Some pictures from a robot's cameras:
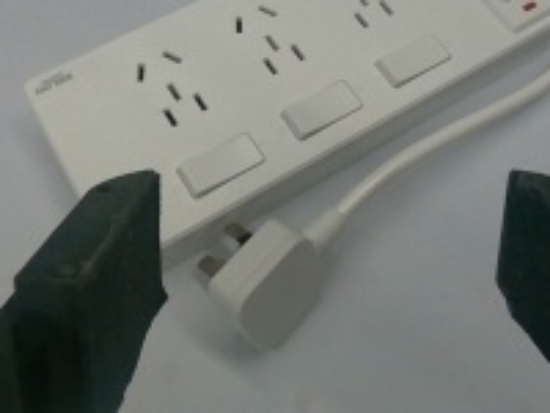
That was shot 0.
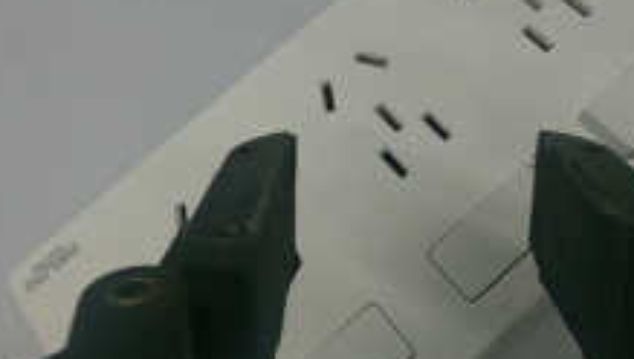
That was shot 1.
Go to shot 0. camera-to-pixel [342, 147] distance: 0.221 m
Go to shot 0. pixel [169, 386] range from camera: 0.211 m
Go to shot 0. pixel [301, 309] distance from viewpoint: 0.212 m
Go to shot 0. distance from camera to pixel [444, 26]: 0.240 m
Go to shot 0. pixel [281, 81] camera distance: 0.228 m
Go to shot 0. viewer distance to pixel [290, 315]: 0.208 m
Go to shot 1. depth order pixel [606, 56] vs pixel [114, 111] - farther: pixel [114, 111]
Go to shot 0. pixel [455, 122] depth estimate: 0.233 m
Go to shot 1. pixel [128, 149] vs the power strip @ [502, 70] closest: the power strip @ [502, 70]
